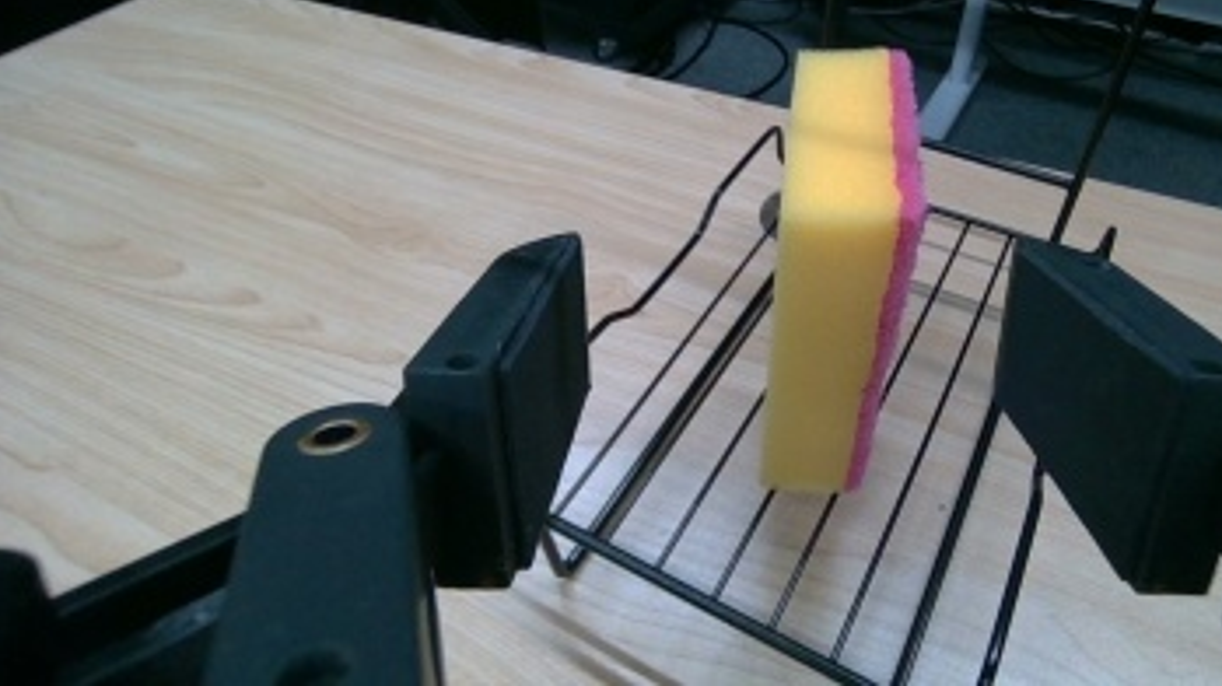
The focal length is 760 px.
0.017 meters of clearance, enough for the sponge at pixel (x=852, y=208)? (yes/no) no
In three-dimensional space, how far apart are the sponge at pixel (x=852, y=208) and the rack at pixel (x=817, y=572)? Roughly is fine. 0.14 meters
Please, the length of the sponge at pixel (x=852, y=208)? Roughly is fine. 0.12 meters
